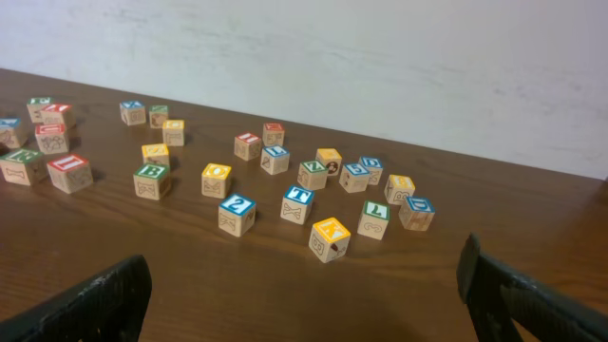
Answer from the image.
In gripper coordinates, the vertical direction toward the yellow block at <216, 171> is down.
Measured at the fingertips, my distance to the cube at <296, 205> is 25.6 cm.
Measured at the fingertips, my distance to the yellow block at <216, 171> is 30.2 cm.
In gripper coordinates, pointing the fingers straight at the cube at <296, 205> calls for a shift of 0.6 cm left and 11.1 cm down.
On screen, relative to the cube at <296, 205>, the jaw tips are lower.
